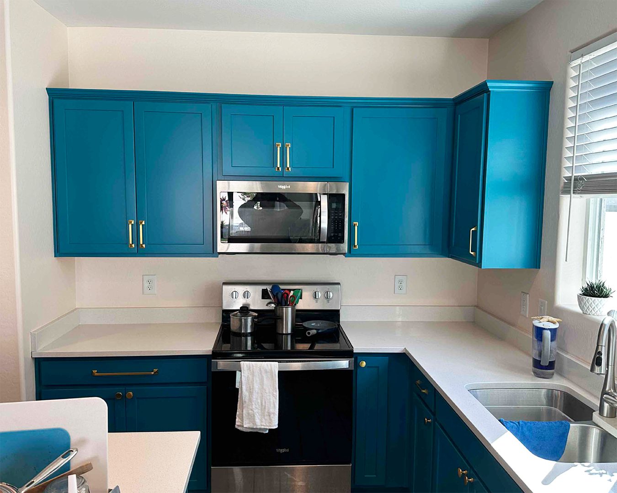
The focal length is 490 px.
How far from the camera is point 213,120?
8.66 feet

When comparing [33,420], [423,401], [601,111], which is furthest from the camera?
[423,401]

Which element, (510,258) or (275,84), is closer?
(510,258)

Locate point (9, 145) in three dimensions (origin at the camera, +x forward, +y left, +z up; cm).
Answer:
(219, 133, 45)

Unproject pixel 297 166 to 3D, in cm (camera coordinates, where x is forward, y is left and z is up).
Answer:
(268, 6, 44)

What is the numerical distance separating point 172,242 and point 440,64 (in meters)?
1.90

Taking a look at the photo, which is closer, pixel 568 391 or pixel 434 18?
pixel 568 391

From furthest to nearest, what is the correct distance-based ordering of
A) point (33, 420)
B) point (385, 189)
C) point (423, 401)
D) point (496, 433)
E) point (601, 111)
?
point (385, 189) → point (423, 401) → point (601, 111) → point (496, 433) → point (33, 420)

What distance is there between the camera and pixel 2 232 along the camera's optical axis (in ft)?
7.27

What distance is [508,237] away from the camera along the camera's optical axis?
7.68ft

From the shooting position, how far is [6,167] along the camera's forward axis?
2.20 metres

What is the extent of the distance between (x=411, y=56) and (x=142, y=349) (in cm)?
225

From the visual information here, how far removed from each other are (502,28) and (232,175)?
67.7 inches

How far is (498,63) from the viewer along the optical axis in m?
2.84

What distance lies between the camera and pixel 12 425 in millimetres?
1027

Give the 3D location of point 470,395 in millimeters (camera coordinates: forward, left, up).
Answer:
(1894, -621, -573)

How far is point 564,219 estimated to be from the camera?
218 centimetres

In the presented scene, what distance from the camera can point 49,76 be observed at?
2584mm

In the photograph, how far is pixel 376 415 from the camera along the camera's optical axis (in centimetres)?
257

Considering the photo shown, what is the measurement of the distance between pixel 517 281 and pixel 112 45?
2.62 metres

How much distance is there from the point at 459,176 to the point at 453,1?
856 millimetres

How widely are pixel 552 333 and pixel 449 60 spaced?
1.76 m

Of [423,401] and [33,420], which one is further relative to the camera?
[423,401]
